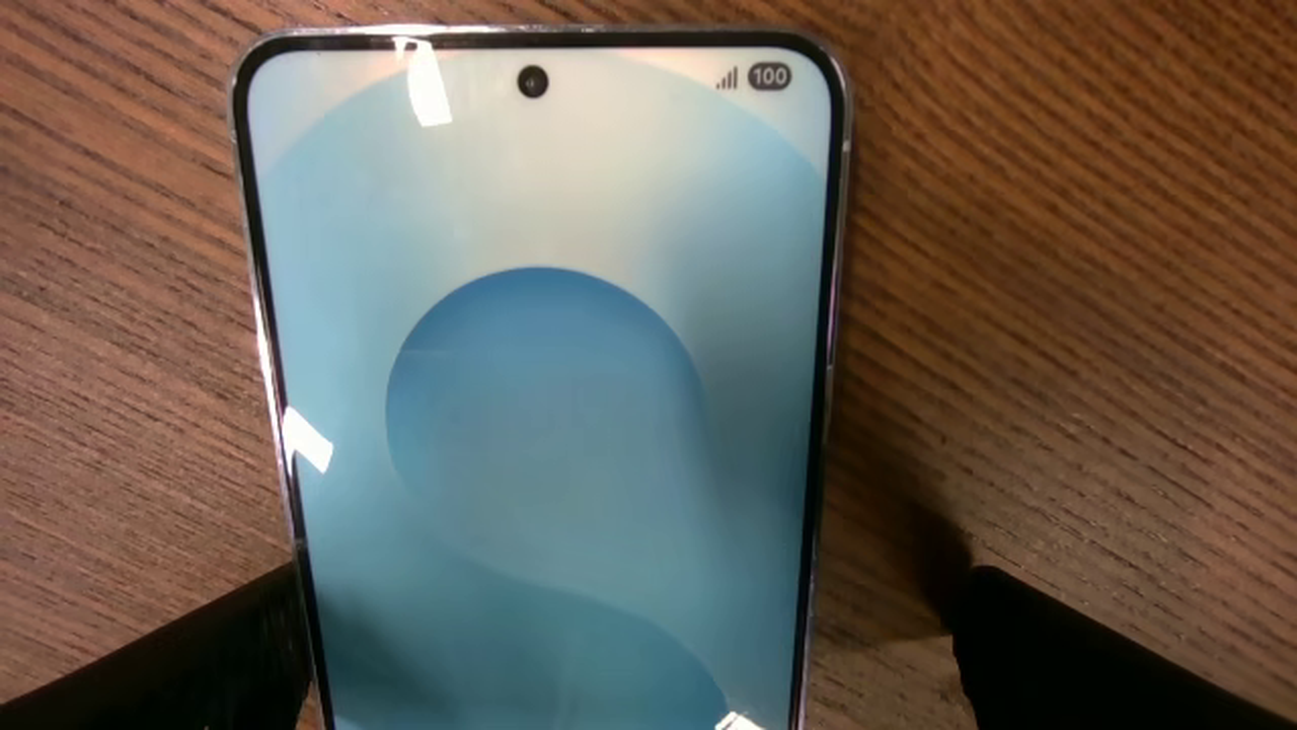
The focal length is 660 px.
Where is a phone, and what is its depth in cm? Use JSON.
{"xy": [542, 199], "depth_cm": 7.8}
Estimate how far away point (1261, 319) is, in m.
0.088
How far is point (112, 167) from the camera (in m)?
0.083
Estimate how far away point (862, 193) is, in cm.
8.4
